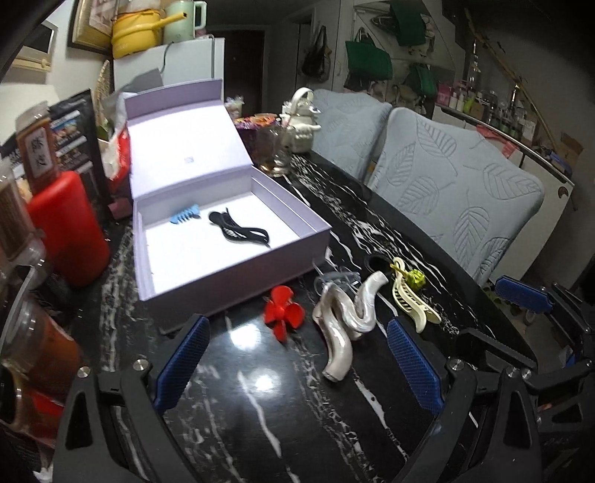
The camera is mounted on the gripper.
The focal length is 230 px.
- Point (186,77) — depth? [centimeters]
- 68.5 centimeters.
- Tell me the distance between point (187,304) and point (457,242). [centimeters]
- 52.4 centimeters.
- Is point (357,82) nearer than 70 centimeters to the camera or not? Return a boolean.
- False
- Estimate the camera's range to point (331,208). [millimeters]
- 408 millimeters.
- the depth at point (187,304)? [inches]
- 7.9 inches.
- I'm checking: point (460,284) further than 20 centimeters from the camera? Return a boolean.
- True
